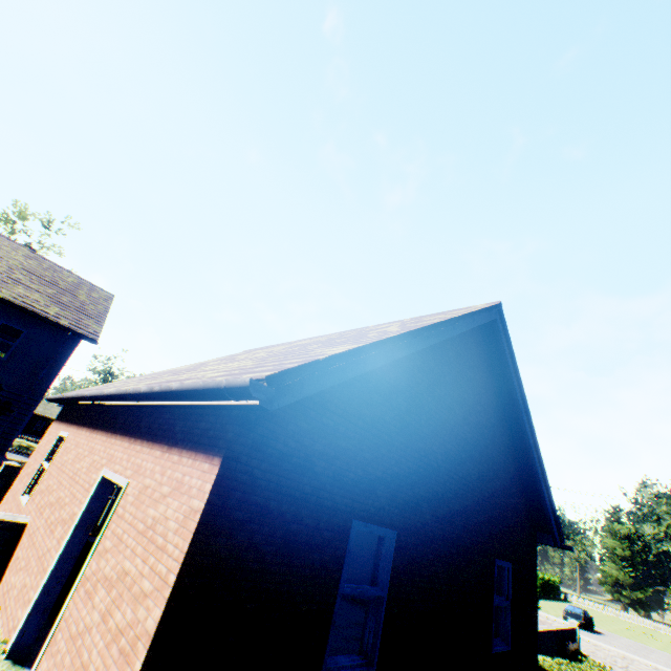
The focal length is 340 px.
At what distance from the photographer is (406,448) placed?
212 inches

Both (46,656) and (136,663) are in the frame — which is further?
(46,656)

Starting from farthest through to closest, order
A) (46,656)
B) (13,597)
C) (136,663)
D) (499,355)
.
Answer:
(499,355) > (13,597) > (46,656) > (136,663)

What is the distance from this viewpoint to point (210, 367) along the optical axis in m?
6.79

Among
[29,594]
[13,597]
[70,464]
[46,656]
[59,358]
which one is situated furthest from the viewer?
[59,358]

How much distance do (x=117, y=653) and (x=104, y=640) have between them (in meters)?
0.35

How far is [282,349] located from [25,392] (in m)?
15.6

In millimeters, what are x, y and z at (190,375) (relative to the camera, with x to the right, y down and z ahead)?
(-2311, 642, 5340)

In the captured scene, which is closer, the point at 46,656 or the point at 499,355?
the point at 46,656

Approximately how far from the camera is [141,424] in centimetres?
508

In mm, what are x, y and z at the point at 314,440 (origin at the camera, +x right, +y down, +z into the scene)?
(-257, 1261, 4016)

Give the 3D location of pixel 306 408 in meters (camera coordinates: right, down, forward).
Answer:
(-0.34, 0.87, 4.00)

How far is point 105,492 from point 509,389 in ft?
28.4

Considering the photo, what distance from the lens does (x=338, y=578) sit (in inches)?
157

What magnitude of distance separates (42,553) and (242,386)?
17.2 feet

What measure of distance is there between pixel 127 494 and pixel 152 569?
1.47m

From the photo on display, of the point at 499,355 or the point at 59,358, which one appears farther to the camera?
the point at 59,358

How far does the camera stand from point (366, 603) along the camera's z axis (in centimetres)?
1131

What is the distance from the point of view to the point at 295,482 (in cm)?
374

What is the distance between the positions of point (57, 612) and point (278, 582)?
4220mm

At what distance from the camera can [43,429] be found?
57.6 m

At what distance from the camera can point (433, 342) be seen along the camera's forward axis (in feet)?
17.9

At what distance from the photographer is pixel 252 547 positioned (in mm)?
3268
